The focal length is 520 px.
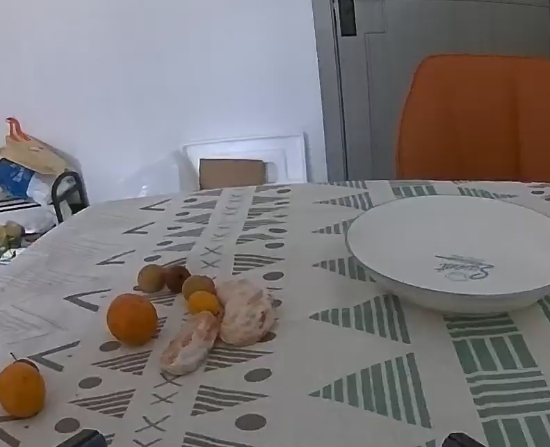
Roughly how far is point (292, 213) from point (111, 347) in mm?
288

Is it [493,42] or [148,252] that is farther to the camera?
[493,42]

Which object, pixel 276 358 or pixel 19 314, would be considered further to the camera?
pixel 19 314

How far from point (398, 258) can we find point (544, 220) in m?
0.15

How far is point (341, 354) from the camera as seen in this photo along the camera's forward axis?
1.183 ft

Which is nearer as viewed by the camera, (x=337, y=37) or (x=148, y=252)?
(x=148, y=252)

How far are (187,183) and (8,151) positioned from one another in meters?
0.80

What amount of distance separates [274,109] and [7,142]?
1116mm

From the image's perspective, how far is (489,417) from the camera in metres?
0.28

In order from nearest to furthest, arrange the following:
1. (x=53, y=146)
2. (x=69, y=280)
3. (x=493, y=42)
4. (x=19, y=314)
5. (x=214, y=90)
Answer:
(x=19, y=314) → (x=69, y=280) → (x=493, y=42) → (x=214, y=90) → (x=53, y=146)

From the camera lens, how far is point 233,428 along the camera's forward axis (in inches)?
11.92

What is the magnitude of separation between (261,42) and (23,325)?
1596 millimetres

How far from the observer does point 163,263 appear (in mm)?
519

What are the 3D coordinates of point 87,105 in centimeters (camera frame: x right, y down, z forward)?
(-75.7, -50.4, 200.5)

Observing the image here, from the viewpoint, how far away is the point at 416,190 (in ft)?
2.18

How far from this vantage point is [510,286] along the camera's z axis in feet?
1.34

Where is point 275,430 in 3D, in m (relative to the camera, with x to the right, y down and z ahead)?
(0.000, 0.125, 0.298)

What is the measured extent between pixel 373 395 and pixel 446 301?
9.4 cm

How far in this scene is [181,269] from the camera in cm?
47.7

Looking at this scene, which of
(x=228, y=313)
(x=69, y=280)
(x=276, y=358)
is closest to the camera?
(x=276, y=358)

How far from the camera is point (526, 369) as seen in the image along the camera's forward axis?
0.32 m

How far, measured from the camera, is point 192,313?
0.42 meters

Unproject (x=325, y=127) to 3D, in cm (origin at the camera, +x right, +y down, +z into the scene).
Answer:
(18.6, -35.8, 190.7)
